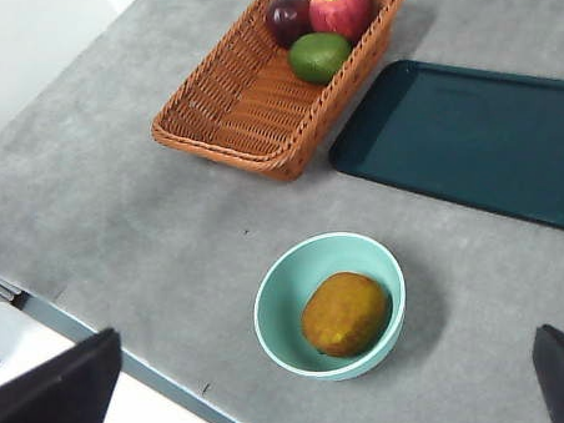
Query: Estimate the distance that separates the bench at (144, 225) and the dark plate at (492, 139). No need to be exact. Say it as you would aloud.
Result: Three hundred seventy-four millimetres.
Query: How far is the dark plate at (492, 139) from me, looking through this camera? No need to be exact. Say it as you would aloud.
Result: Five hundred eighteen millimetres.
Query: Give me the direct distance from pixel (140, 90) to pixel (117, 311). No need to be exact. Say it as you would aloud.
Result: Three hundred forty-two millimetres.
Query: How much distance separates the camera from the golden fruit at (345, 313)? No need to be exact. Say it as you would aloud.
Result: Four hundred twenty-three millimetres.
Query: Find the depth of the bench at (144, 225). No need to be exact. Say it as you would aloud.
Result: Six hundred twenty-seven millimetres.
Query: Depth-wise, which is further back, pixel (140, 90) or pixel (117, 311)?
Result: Pixel (140, 90).
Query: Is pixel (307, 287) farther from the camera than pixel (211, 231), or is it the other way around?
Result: Pixel (211, 231).
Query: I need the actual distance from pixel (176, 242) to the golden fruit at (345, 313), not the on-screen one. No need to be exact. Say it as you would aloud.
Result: Two hundred thirty-five millimetres.
